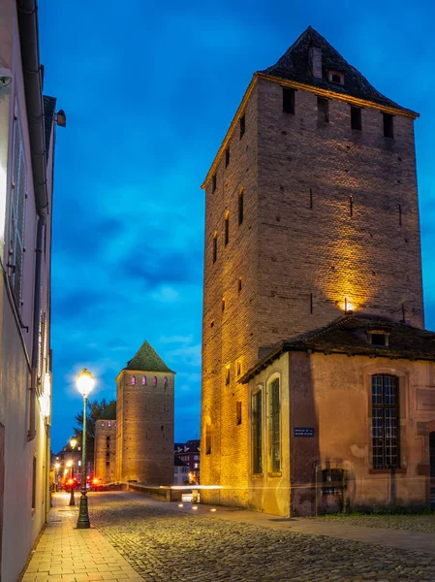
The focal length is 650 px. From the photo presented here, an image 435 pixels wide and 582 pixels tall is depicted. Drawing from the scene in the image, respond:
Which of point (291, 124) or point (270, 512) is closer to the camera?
point (270, 512)

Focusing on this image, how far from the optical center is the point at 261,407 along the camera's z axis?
22812 millimetres

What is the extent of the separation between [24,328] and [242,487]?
59.9 ft

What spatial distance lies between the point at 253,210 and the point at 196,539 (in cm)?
1584

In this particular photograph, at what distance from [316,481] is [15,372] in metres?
13.7

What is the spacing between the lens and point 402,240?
28391 millimetres

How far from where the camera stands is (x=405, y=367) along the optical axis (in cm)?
2066

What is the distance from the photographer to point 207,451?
3139 centimetres

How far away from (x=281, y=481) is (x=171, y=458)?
184ft

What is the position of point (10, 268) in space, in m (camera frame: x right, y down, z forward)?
(-2.00, -0.22, 6.23)

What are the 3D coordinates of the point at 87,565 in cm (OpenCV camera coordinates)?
(-197, 416, 980)

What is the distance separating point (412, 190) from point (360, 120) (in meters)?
3.91

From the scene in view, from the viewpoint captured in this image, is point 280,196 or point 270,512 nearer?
point 270,512

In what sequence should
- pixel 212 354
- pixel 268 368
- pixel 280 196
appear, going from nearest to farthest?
pixel 268 368 < pixel 280 196 < pixel 212 354

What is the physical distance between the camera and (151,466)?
71.4 m

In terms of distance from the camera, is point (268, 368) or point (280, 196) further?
point (280, 196)

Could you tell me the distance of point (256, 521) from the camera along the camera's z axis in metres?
17.8

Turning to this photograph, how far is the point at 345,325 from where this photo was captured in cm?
2239

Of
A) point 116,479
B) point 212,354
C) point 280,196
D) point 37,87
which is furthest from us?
point 116,479

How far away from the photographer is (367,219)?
1101 inches

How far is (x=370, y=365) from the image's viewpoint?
20203 mm

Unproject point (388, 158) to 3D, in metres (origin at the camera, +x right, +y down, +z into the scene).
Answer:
(7.67, -5.95, 29.09)

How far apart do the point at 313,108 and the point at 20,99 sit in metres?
22.6
